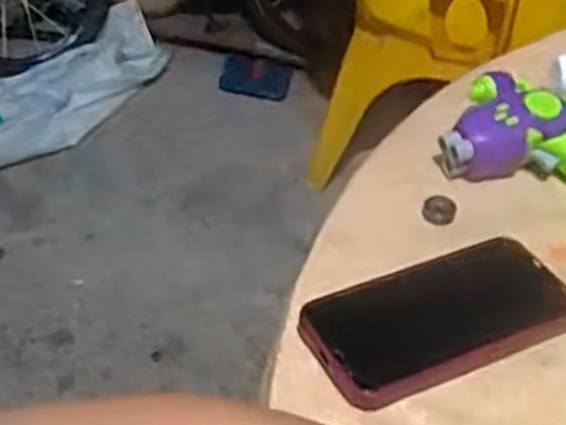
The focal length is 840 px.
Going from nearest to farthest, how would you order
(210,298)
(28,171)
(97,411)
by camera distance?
(97,411), (210,298), (28,171)

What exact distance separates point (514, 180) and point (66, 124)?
4.318 feet

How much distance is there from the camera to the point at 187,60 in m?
1.967

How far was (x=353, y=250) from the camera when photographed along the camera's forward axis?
0.551 m

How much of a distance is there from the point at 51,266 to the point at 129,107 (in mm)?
479

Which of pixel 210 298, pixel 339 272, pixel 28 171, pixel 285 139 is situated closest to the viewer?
pixel 339 272

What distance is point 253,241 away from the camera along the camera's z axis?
1612mm

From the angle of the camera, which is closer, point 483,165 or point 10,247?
point 483,165

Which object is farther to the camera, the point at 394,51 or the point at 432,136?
the point at 394,51

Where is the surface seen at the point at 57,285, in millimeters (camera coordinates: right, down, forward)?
(-404, 131, 1486)

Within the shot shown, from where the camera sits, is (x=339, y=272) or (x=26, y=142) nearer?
(x=339, y=272)

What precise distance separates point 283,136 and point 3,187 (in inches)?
23.96

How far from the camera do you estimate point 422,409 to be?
456 mm

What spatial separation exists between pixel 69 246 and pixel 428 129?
3.445 ft

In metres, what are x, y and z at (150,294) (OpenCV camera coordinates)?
(-0.238, 0.147, 1.499)

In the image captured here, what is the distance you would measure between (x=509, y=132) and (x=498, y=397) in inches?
8.13

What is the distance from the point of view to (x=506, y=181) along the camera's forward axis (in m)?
0.606

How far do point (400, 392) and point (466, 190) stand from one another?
0.649 ft

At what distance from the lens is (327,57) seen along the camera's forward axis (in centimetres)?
196.6

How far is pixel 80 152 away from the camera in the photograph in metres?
1.708

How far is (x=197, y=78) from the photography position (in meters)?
1.938

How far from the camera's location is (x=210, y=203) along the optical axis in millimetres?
1690

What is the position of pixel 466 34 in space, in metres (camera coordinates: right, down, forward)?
(0.305, -0.297, 1.429)
